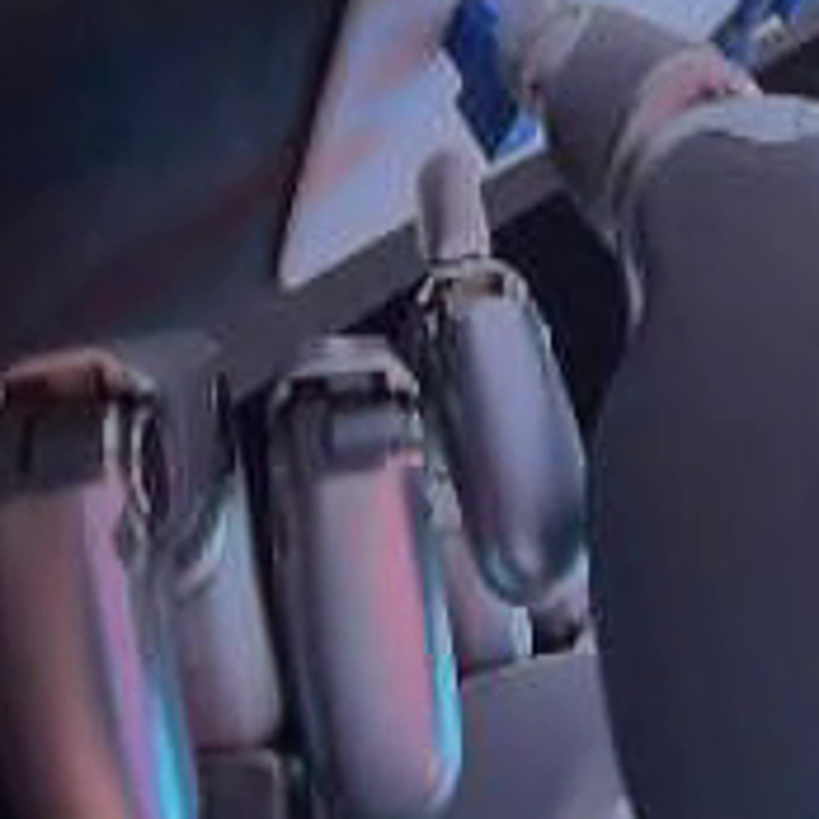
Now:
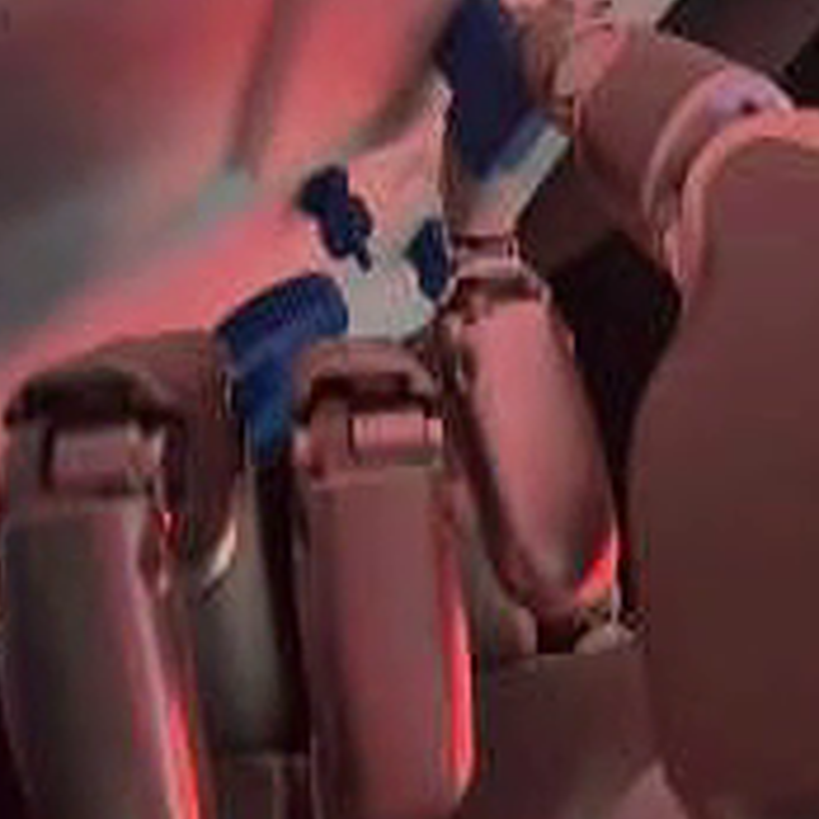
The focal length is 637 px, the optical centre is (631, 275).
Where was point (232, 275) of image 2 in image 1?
out of view
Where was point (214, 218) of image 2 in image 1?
out of view
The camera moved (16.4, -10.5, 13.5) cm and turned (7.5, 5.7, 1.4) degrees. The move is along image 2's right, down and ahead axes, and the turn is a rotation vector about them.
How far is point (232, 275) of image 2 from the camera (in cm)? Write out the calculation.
Same point in image 1: out of view, so can't triangulate
Estimated depth: about 14.1 cm
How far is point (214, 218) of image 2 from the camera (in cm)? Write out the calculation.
Same point in image 1: out of view, so can't triangulate
Estimated depth: about 11.9 cm
